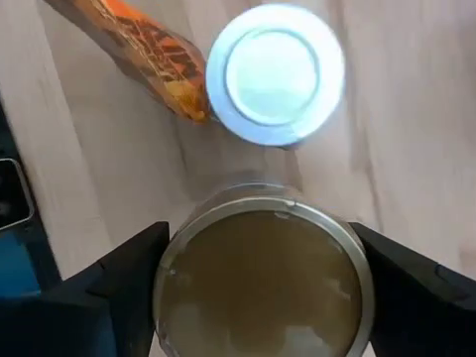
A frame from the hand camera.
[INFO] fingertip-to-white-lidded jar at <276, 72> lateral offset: 5mm to the right
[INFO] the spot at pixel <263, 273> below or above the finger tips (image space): below
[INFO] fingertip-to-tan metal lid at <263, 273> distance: 30mm
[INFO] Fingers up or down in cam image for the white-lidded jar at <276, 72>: up
